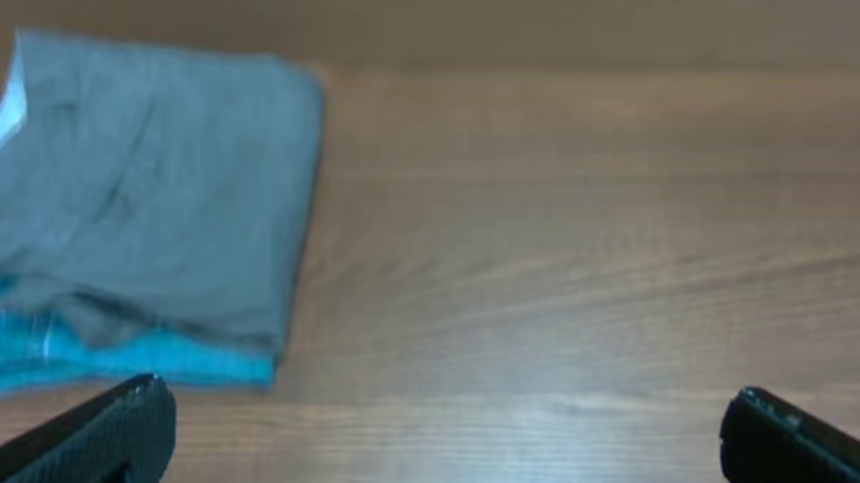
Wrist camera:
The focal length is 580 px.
whats the distance to the light-blue cloth at pixel (15, 353) from the gripper fingers
Answer in centimeters.
Answer: Approx. 42.7 cm
What forward distance along the tool axis separates the fingertips from the grey cloth at pixel (134, 204) (centimeters)?
Answer: Approx. 30.5 cm
Estimate the left/right move needed to align the gripper with the grey cloth at pixel (134, 204). Answer in centimeters.
Answer: Left 23.0 cm
